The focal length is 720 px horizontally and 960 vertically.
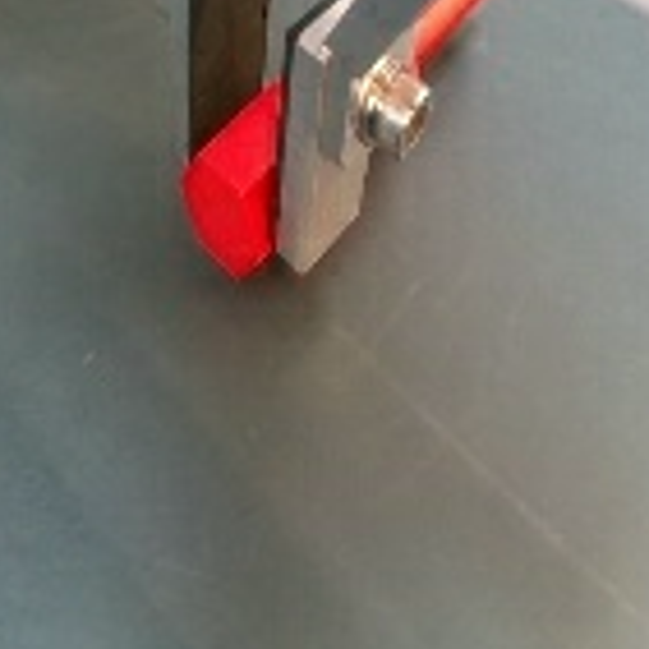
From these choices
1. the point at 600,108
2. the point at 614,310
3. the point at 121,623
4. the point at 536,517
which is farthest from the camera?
the point at 600,108

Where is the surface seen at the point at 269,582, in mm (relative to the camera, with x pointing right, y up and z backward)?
(-10, -34, -128)

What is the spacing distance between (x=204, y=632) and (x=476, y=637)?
1.85 inches

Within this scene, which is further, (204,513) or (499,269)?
(499,269)

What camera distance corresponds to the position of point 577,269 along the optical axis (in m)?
0.17

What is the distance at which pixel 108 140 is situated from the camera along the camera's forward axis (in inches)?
6.63

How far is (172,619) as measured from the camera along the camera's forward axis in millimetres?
122

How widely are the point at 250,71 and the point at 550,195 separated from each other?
2.92 inches

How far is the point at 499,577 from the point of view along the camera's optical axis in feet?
0.45

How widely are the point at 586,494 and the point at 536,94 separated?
0.09 metres

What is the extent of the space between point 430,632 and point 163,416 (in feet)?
0.19

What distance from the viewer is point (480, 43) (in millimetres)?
202

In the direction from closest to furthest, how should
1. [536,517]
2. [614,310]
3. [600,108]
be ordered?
[536,517], [614,310], [600,108]

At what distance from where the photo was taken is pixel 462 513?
140 millimetres

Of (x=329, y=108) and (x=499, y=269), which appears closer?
(x=329, y=108)

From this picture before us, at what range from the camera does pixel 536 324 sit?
0.532 ft

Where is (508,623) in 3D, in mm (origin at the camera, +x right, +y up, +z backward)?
(32, -39, -132)

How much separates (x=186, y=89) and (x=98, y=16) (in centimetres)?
5.4

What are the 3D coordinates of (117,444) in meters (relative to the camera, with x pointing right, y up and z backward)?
(-0.040, -0.017, -0.135)

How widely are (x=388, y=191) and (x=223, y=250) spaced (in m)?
0.04

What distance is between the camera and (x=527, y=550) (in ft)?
0.46

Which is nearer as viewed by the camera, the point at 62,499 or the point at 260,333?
the point at 62,499

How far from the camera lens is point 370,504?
138 millimetres
